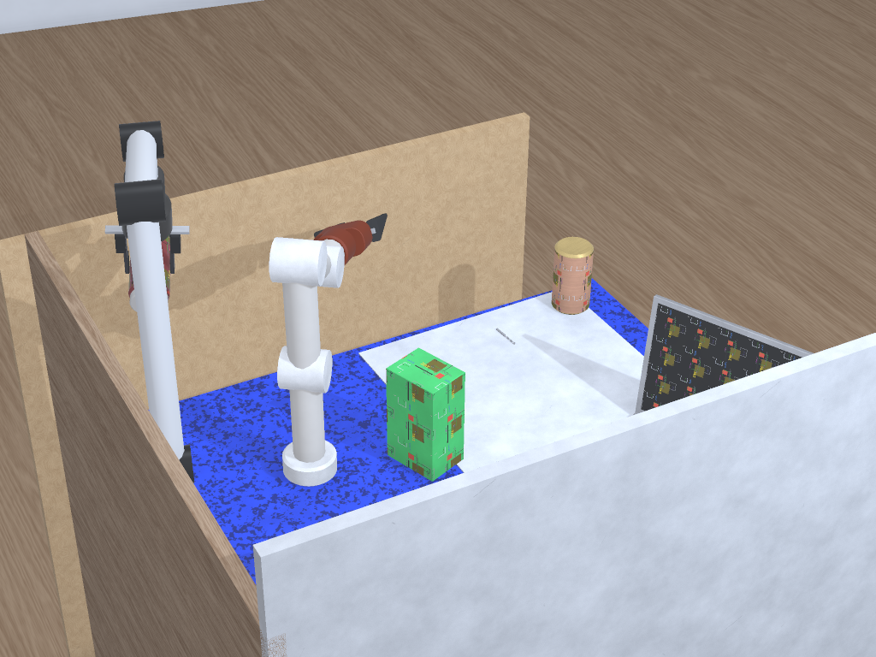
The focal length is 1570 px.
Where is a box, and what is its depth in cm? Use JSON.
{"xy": [425, 413], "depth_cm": 228.1}
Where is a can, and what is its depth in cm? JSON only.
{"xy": [572, 275], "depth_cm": 265.7}
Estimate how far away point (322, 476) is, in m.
2.327
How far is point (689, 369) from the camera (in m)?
2.377
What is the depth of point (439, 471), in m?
2.346
